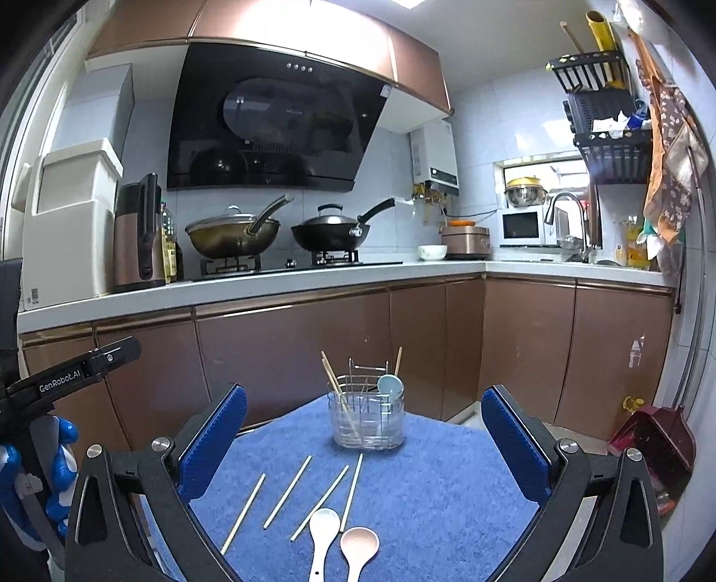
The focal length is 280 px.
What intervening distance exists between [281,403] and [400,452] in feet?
1.130

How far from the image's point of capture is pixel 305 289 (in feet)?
2.207

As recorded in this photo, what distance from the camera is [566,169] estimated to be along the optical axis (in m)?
1.208

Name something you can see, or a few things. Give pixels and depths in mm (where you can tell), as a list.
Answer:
- utensil holder (367, 421): 482 mm
- chopsticks (284, 497): 356 mm
- glossy range hood (273, 120): 779 mm
- bright ceiling light (408, 2)

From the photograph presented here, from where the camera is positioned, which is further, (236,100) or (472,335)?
(472,335)

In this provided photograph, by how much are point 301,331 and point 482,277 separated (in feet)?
2.895

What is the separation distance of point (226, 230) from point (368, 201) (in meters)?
0.924

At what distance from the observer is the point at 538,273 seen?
97.7 centimetres

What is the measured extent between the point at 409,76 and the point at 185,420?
63.90 inches

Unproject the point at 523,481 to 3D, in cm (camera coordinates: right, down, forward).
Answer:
(5.5, 6.2, 7.0)

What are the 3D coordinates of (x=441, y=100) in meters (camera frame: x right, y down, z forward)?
(0.413, -1.106, 1.151)

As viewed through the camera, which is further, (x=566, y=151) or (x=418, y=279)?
(x=566, y=151)

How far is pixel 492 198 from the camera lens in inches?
63.72

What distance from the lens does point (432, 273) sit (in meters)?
0.950

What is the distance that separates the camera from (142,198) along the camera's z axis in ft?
1.418

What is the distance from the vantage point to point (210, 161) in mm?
843

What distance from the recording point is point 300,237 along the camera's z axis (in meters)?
1.014
